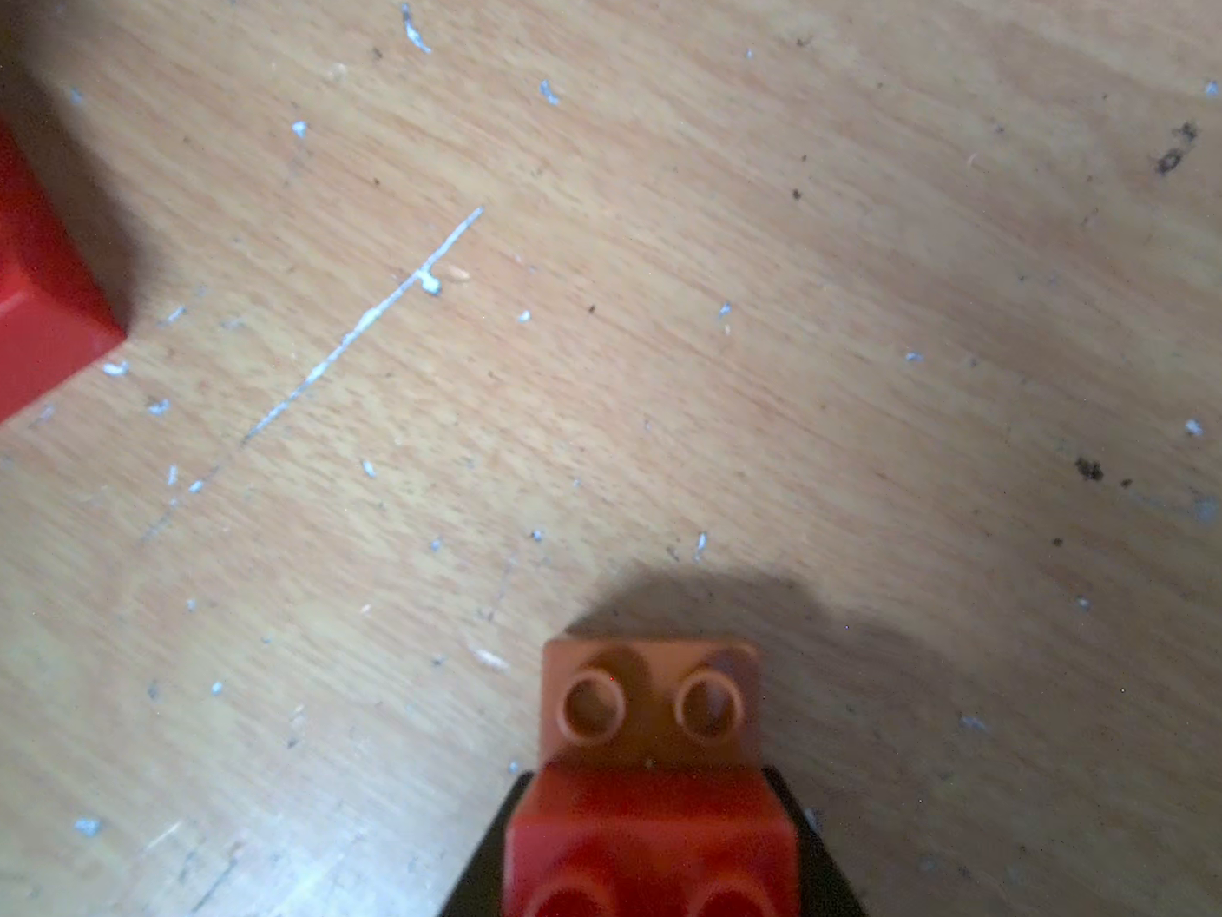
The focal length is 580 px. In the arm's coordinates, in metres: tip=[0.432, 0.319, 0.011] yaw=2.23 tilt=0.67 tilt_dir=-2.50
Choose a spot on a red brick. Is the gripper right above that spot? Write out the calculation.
Red brick: pixel (649, 893)
Spot straight below the gripper: (635, 802)
Error right in the image: about 0.001 m
Error up in the image: about 0.001 m
Image right, in the arm's axes = (cos(yaw), sin(yaw)) = (cos(2.23), sin(2.23)) = (-0.612, 0.790)
Image up, in the arm's axes = (-sin(yaw), cos(yaw)) = (-0.790, -0.612)
Move = error right * image right + error up * image up = 0.001 * (-0.612, 0.790) + 0.001 * (-0.790, -0.612) = (-0.001, 0.000) m
Goal = tip + move = (0.432, 0.319) + (-0.001, 0.000) = (0.431, 0.319) m
Distance to move = sqrt((-0.001)^2 + 0.000^2) = 0.001 m
Lined up (within 0.02 m)? 0.001 < 0.02, so yes
